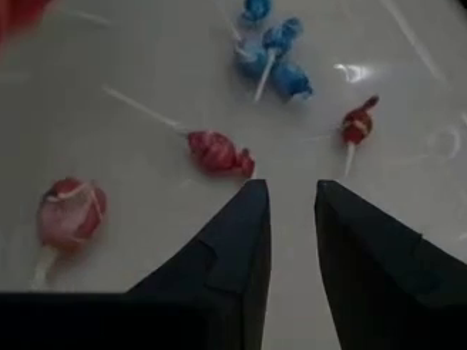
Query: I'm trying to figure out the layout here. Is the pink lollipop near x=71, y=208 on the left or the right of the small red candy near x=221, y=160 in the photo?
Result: Left
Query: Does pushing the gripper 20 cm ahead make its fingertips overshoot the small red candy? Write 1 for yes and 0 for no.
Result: 1
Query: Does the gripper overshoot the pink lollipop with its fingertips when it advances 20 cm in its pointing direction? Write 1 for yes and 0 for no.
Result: 1
